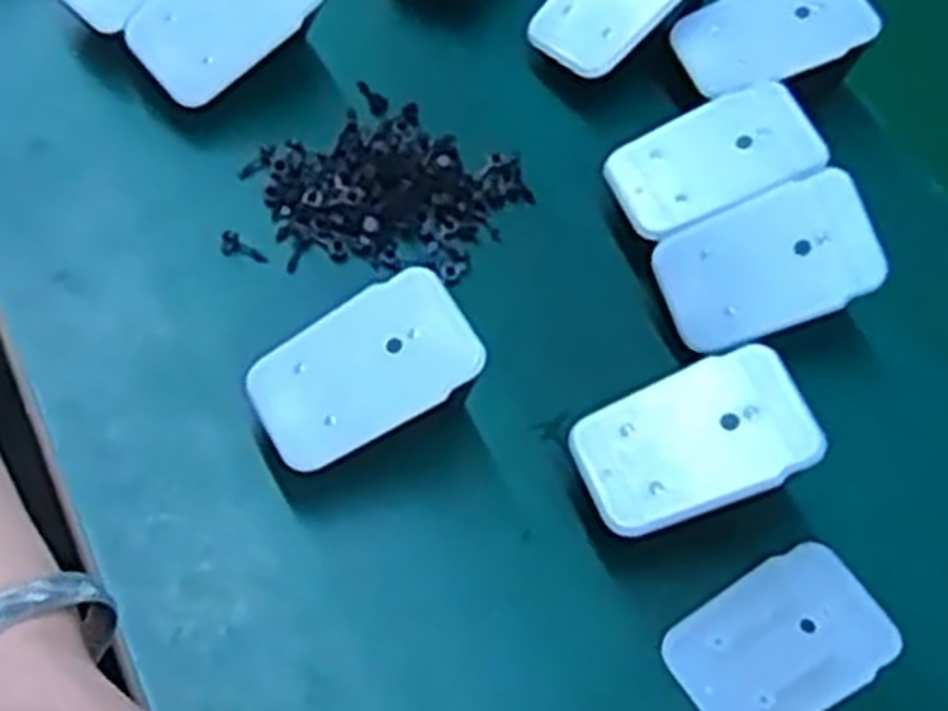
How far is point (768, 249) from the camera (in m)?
0.39
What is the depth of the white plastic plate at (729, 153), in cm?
41.1
